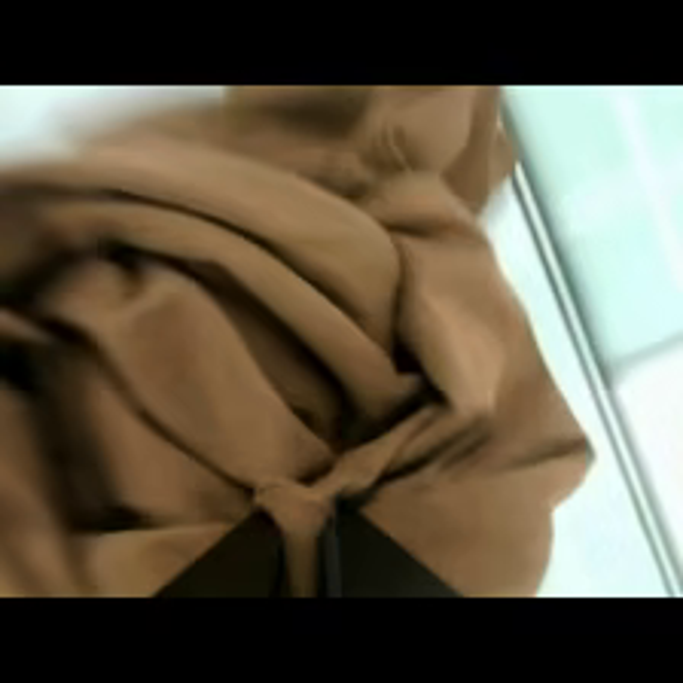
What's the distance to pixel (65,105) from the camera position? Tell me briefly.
Around 278mm.
